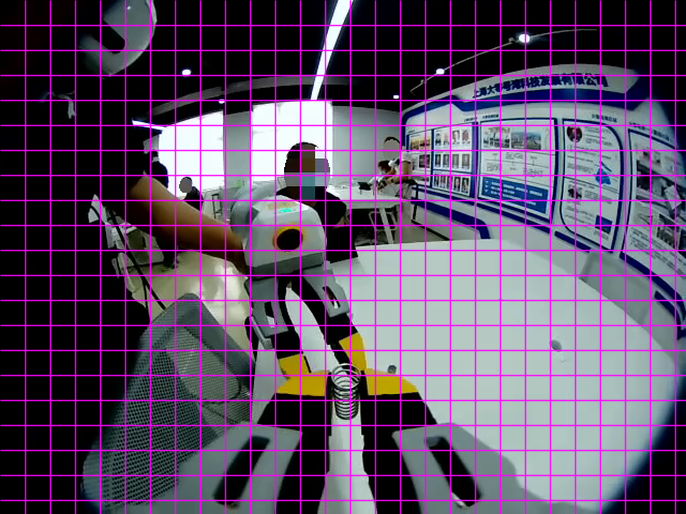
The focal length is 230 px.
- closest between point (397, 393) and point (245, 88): Point (397, 393).
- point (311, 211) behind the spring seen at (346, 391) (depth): 8 centimeters.
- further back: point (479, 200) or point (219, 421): Point (479, 200).
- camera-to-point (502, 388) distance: 26 centimeters.
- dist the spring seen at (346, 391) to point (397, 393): 3 centimeters.
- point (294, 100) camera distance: 366 centimeters.
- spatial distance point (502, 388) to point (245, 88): 460 centimeters.
